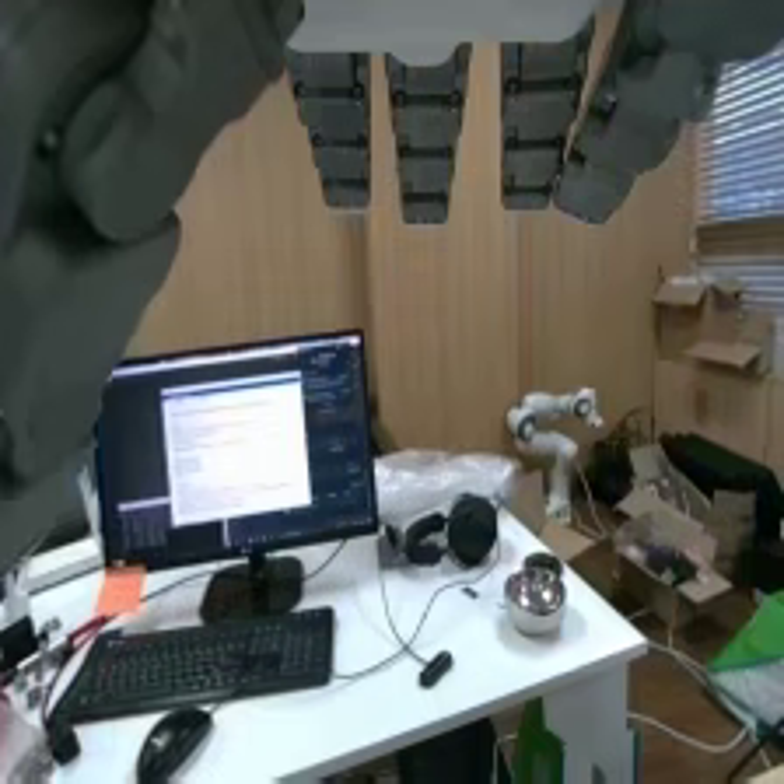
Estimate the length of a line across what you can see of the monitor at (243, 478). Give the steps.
Physical size ≈ 55.2 cm
Edge pixels: (98, 492), (374, 467)
Apparent size = sqrt((374 - 98)^2 + (492 - 467)^2) = 277 px
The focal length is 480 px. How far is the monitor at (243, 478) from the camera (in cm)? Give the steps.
Depth = focal length * physical size / apparent size = 480 * 55.2 / 277 = 95.7 cm
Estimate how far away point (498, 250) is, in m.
2.72
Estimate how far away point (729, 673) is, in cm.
161.6
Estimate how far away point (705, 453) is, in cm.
236.8
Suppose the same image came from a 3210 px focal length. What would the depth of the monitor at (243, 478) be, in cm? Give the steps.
Depth = focal length * physical size / apparent size = 3210 * 55.2 / 277 = 639.7 cm
